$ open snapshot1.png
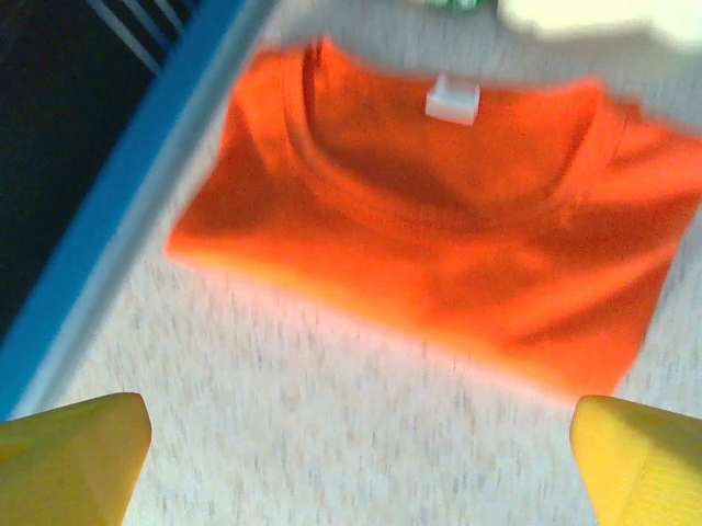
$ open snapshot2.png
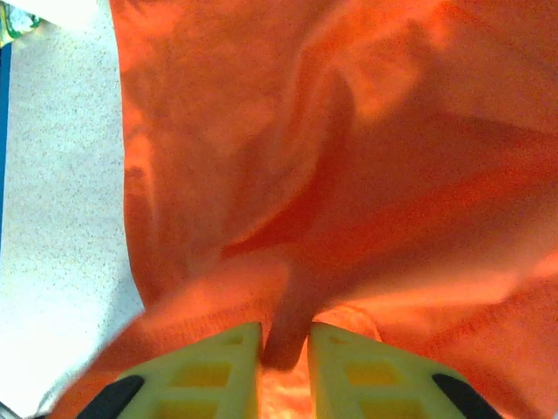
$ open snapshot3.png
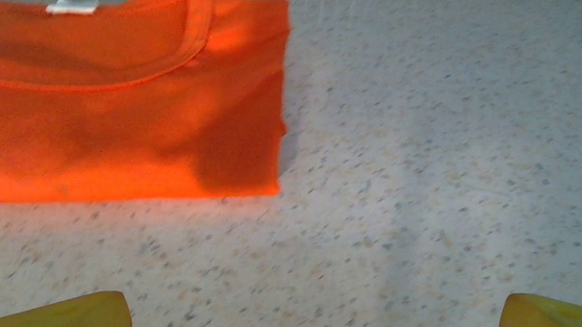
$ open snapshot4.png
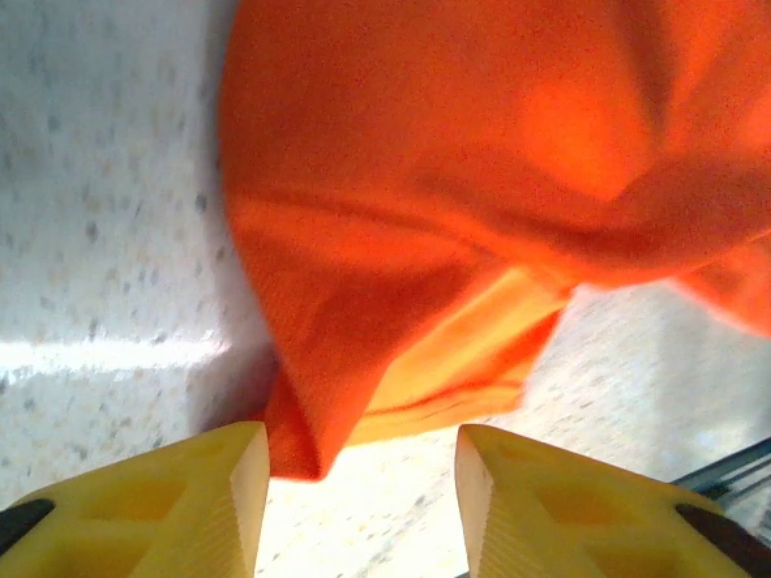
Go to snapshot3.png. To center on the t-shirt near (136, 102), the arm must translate left.
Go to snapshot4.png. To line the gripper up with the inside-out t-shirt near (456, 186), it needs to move 3cm to the right.
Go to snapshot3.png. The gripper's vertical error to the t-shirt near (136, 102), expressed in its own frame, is 2cm up.
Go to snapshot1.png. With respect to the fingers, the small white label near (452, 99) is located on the right.
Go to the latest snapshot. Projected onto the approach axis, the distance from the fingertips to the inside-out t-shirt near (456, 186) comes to 9cm.
